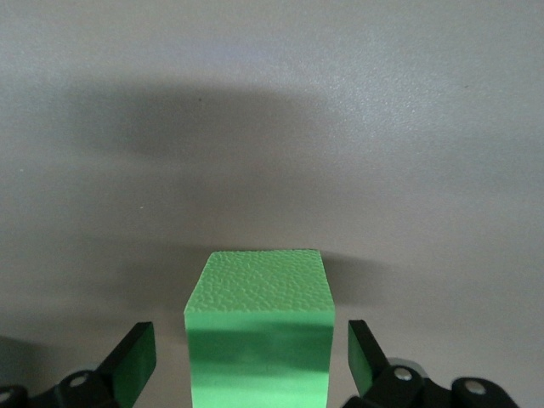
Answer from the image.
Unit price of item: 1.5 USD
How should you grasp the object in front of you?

Line the fingers up with its two opposite flat sides and close gently so that it isn't knocked or tilted.

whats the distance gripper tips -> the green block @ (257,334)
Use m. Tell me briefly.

I'd put it at 0.035 m.

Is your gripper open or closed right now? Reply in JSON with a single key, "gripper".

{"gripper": "open"}

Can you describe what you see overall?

A green block with a textured top sits on a plain, slightly shiny grey surface. Two black gripper fingers with green inner faces come in from the bottom corners, and soft shadows fall across the surface.

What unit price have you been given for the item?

The unit price I was given is 1.5 USD.

